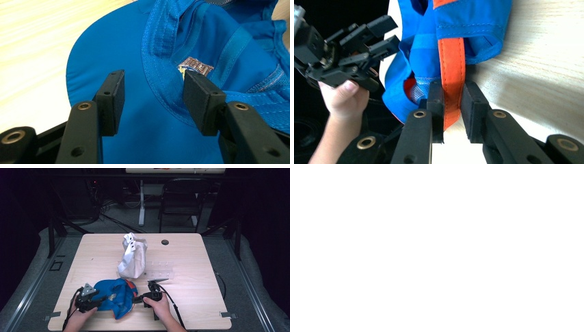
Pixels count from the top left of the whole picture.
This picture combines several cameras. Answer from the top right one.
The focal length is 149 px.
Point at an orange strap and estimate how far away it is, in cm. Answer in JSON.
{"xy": [451, 61], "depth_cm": 9.0}
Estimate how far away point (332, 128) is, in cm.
27.4
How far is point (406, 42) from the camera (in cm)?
19.2
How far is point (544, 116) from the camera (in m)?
0.09
